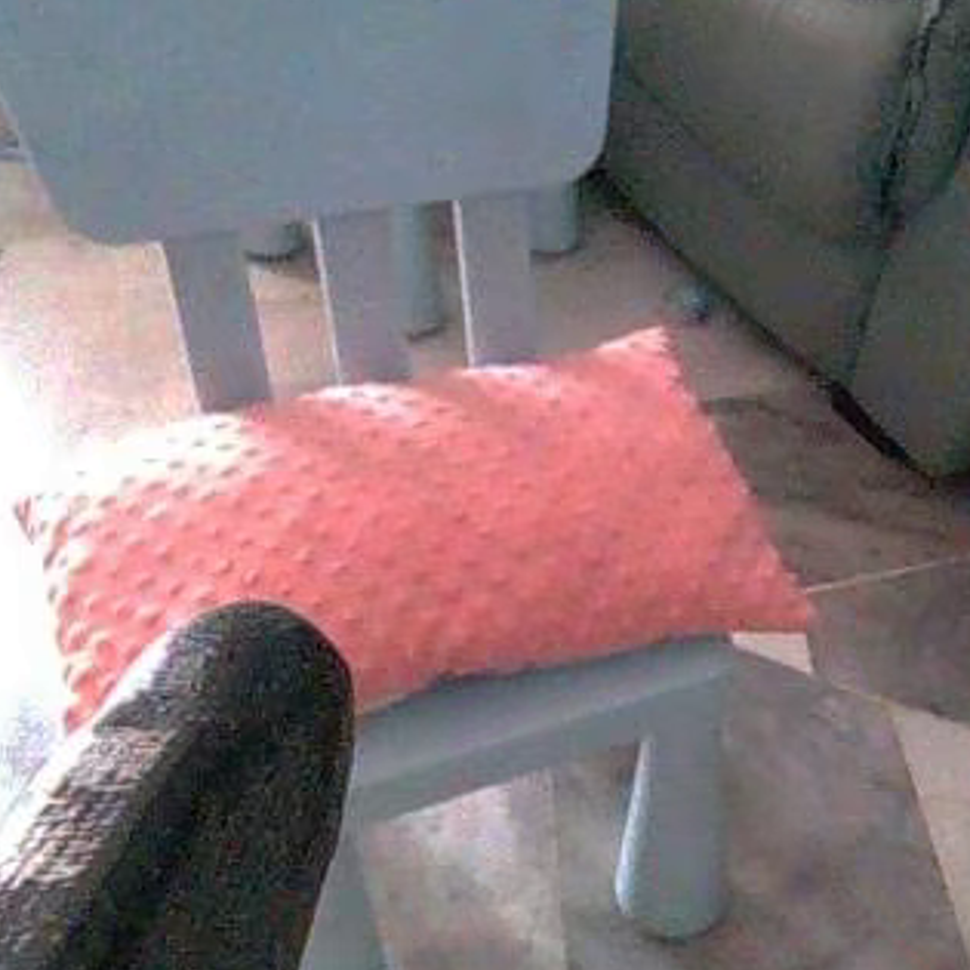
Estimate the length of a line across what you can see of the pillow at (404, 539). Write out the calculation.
True size ≈ 40.8 cm
Endpoints: (49, 606), (742, 477)
Size in pixels = √((742 - 49)² + (606 - 477)²) = 705 px
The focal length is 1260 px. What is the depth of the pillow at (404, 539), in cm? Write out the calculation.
Depth = focal length · true size / size in pixels = 1260 · 40.8 / 705 = 72.9 cm
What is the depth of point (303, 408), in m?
0.790
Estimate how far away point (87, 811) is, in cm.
6.9
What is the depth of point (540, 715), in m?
0.731
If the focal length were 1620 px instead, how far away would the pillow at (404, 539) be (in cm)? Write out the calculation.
Depth = focal length · true size / size in pixels = 1620 · 40.8 / 705 = 93.8 cm
